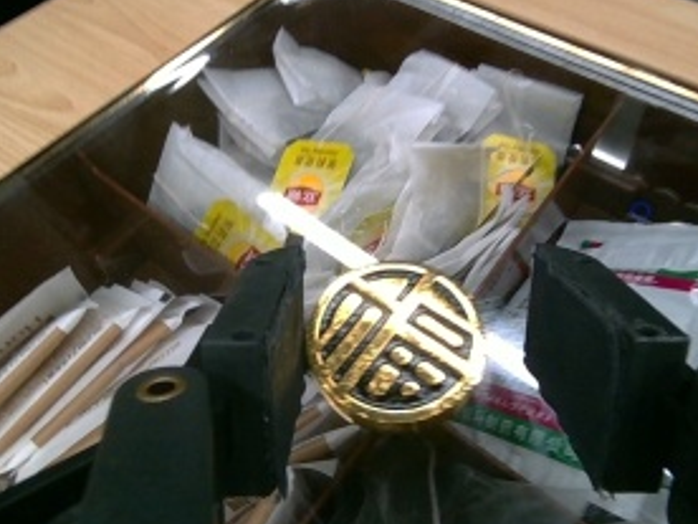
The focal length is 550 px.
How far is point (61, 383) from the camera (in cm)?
14.9
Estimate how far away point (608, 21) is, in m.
0.29
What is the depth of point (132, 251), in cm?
18.3
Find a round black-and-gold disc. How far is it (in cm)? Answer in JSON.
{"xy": [395, 332], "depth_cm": 8.8}
